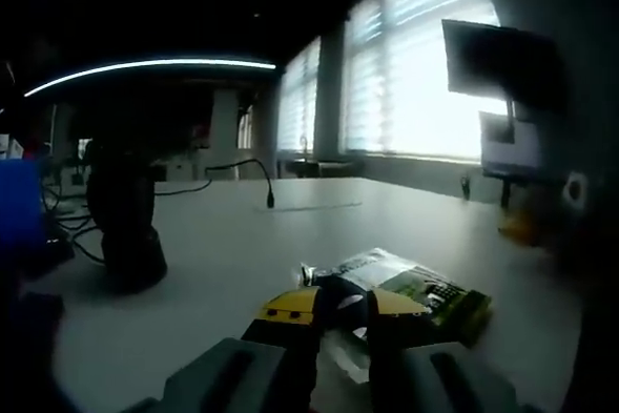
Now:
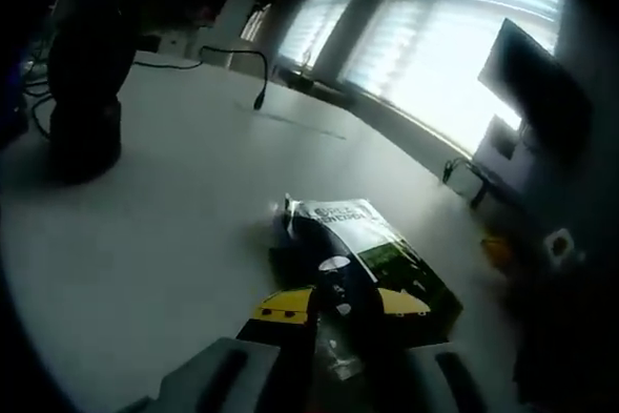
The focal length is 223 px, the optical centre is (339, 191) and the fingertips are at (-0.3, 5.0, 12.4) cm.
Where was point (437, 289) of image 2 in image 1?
[457, 295]
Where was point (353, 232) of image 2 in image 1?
[366, 275]
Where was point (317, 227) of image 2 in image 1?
[336, 280]
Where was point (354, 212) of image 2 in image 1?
[366, 260]
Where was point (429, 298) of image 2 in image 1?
[445, 306]
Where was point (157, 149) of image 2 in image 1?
[198, 259]
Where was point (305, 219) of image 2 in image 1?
[323, 277]
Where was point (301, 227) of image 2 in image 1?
[321, 284]
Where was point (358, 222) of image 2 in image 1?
[371, 265]
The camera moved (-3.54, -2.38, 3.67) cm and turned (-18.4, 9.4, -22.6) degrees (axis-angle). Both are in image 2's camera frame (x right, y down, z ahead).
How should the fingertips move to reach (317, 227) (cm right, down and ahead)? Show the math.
In image 1: (336, 280)
Lens distortion: too large to triangulate
Depth ≈ 16.9 cm
Right of the camera = (x - centre x) * depth / focal length = (317 - 339) * 16.9 / 223 = -1.7 cm
Down from the camera = (y - centre y) * depth / focal length = (227 - 191) * 16.9 / 223 = 2.7 cm
From the fingertips = (right, down, depth) - fingertips = (-1.7, 2.7, 16.9) - (-0.3, 5.0, 12.4) = (-1.4, -2.3, 4.5) cm
Between the fingers? no
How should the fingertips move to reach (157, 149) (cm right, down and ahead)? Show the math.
In image 1: (198, 259)
Lens distortion: too large to triangulate
Depth ≈ 16.2 cm
Right of the camera ≈ -18.0 cm
Down from the camera ≈ -4.1 cm
From the fingertips = (right, down, depth) - fingertips = (-18.0, -4.1, 16.2) - (-0.3, 5.0, 12.4) = (-17.7, -9.1, 3.8) cm
Between the fingers? no
